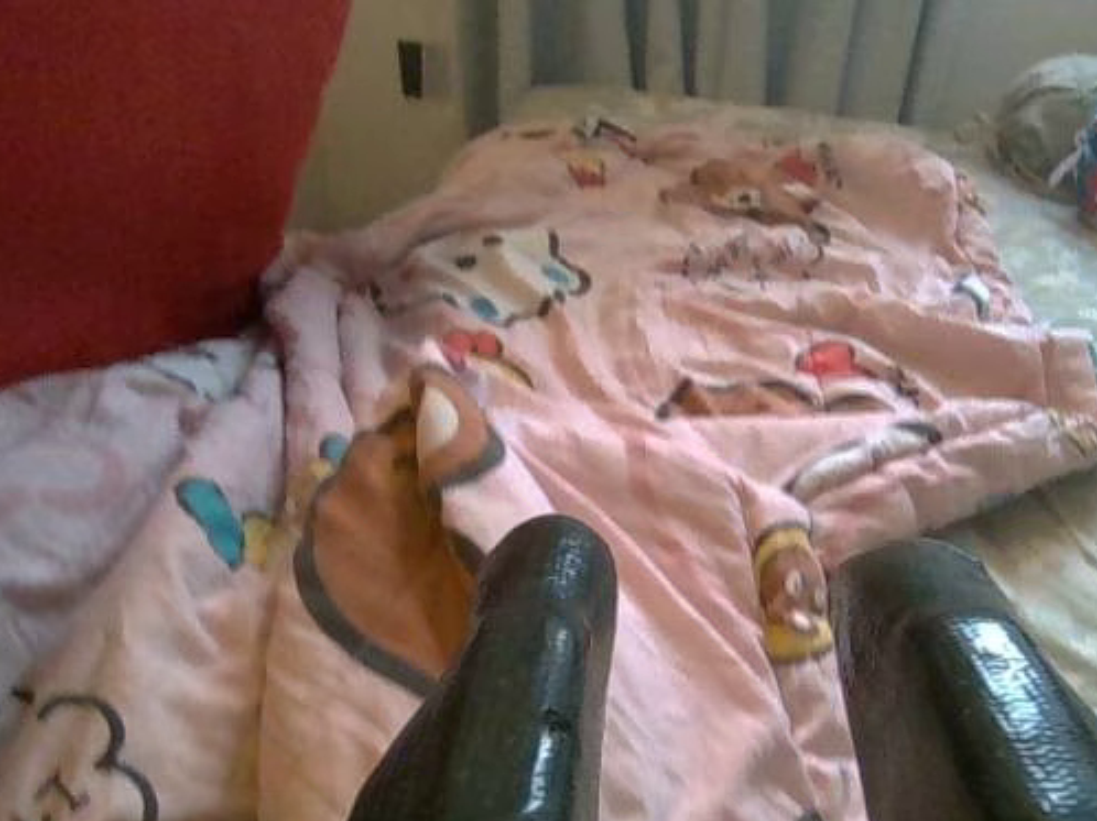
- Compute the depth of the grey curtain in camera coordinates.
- approximately 125.9 centimetres
